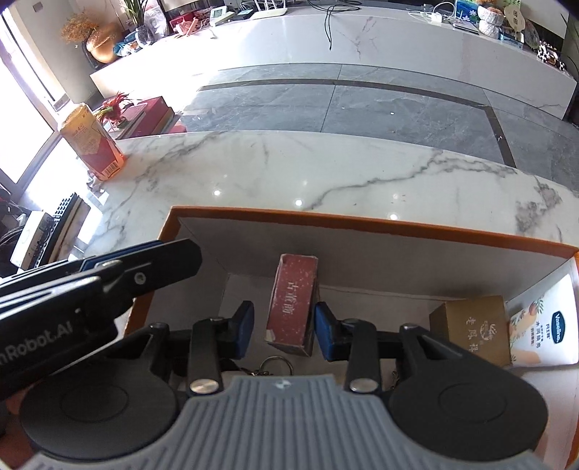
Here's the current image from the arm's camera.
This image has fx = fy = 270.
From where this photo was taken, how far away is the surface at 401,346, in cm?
The camera is 8 centimetres from the surface at 401,346.
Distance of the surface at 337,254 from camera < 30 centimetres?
Yes
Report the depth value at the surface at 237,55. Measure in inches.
I'd say 50 inches.
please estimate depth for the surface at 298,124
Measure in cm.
I'd say 99 centimetres.
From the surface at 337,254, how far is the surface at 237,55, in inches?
Roughly 62 inches.
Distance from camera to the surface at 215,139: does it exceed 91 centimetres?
No
